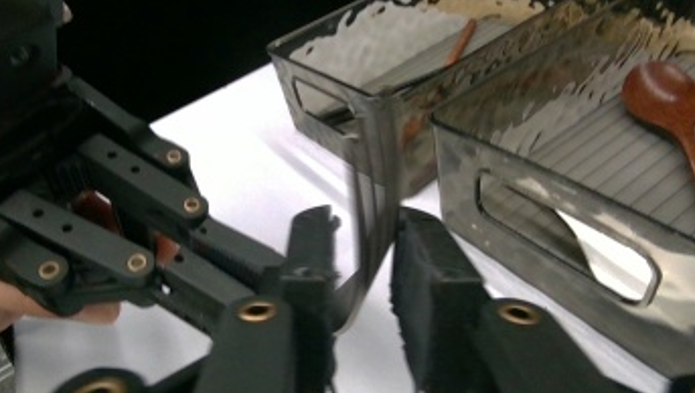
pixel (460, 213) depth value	250 mm
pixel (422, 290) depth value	78 mm
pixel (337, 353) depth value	224 mm
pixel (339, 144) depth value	335 mm
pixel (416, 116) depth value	263 mm
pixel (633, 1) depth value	289 mm
